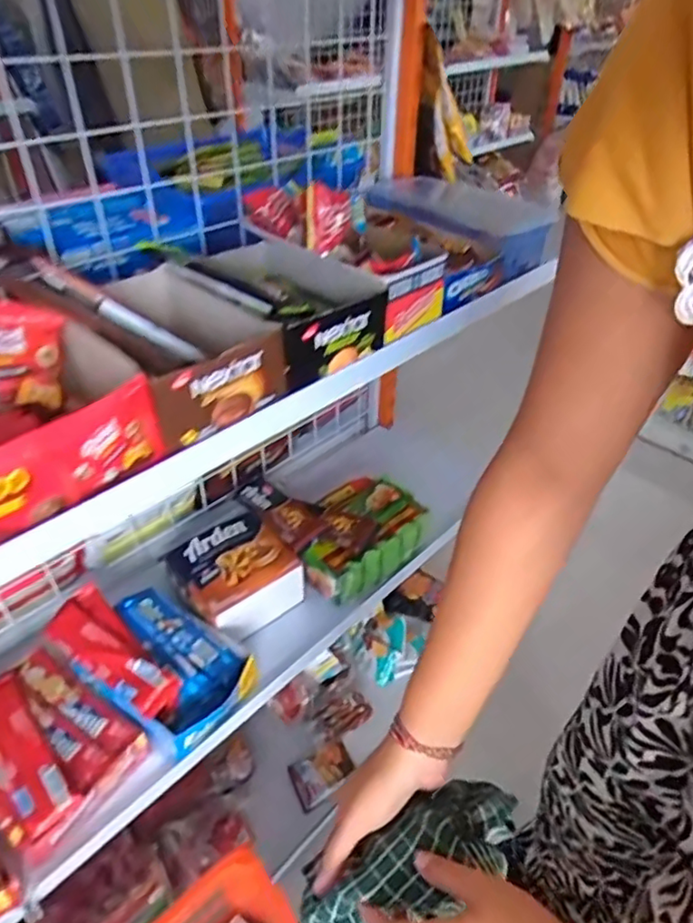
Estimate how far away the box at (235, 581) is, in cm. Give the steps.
Edges: (188, 605), (285, 543)
Real span ≈ 16.0 cm
Span in the image = √((285 − 188)² + (605 − 543)²) = 115 px
Focal length ≈ 600 px
Depth = focal length × real span ÷ span in the image = 600 × 16.0 ÷ 115 = 83.5 cm
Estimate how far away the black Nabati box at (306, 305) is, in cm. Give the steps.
Edges: (190, 264), (382, 344)
Real span ≈ 20.6 cm
Span in the image = √((382 − 190)² + (344 − 264)²) = 208 px
Depth = focal length × real span ÷ span in the image = 600 × 20.6 ÷ 208 = 59.4 cm
